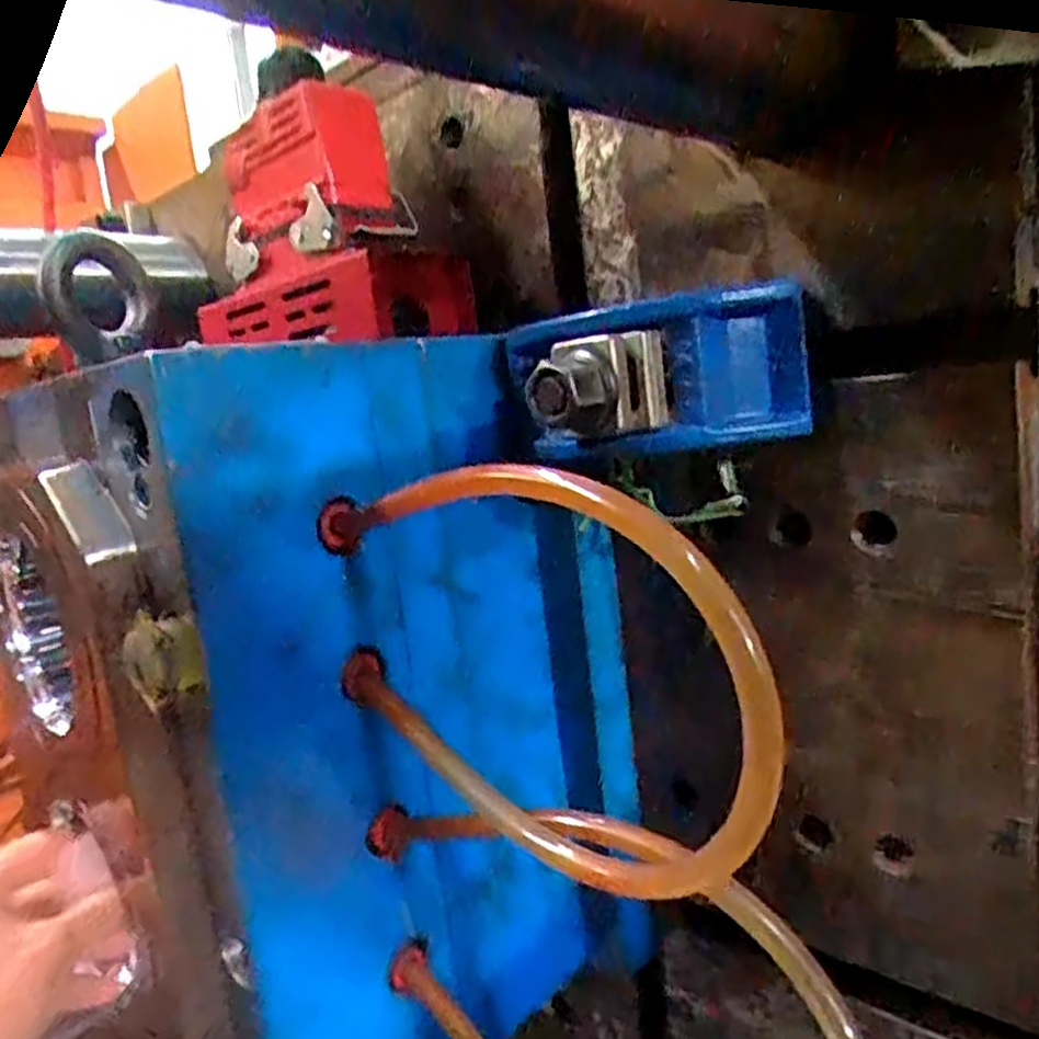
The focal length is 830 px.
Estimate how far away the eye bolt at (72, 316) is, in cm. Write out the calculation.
Edges: (87, 229), (87, 367)
Actual size ≈ 6.3 cm
Apparent size = 367 - 229 = 138 px
Depth = focal length × actual size / apparent size = 830 × 6.3 / 138 = 37.9 cm
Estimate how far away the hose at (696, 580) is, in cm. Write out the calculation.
Edges: (387, 494), (754, 852)
Actual size ≈ 17.1 cm
Apparent size = √((754 - 387)² + (852 - 494)²) = 513 px
Depth = focal length × actual size / apparent size = 830 × 17.1 / 513 = 27.7 cm
